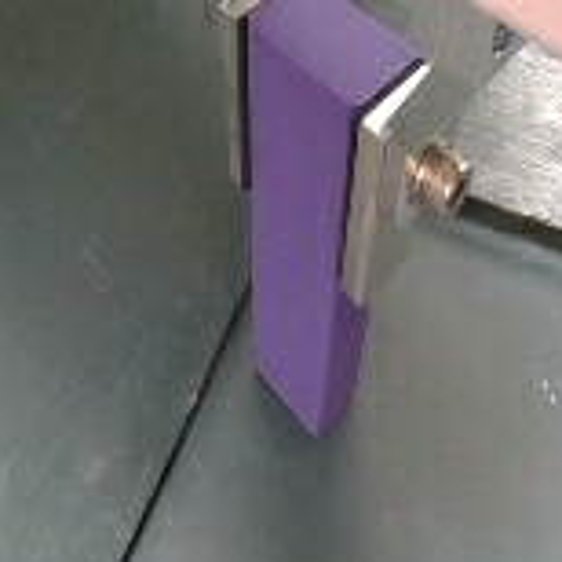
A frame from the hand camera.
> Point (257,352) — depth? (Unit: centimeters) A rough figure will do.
It's roughly 20 centimeters from the lens.
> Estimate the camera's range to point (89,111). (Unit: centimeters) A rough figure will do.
It's roughly 18 centimeters from the lens.
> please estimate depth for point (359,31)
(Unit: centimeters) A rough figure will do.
It's 14 centimeters away.
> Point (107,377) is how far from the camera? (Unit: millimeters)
It's 167 millimeters away.
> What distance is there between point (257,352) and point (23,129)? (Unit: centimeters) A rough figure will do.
Around 9 centimeters.
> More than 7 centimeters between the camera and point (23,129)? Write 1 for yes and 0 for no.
1
